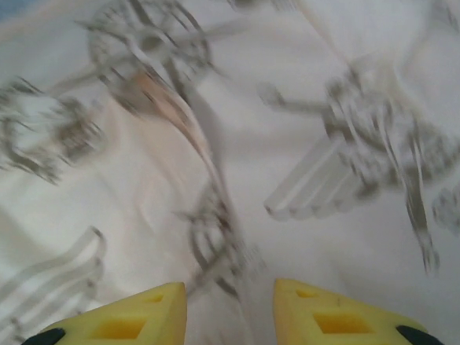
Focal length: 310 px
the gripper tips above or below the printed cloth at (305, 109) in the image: Below.
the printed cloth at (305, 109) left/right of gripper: Right.
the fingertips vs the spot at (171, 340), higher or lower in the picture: Higher.
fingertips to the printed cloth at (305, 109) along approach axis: 11.2 centimetres.
